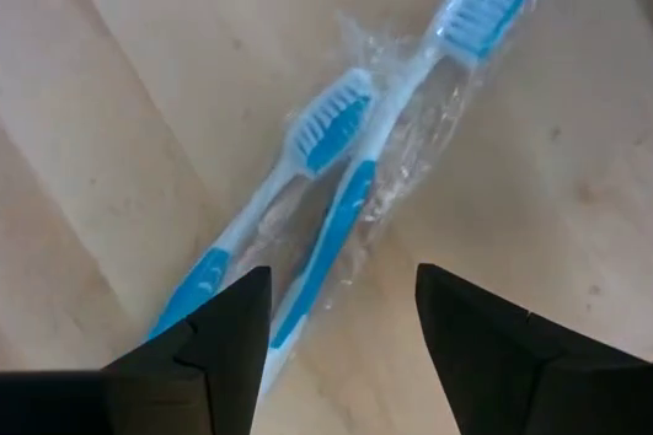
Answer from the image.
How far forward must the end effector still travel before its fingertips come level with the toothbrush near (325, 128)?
Approximately 0.8 inches.
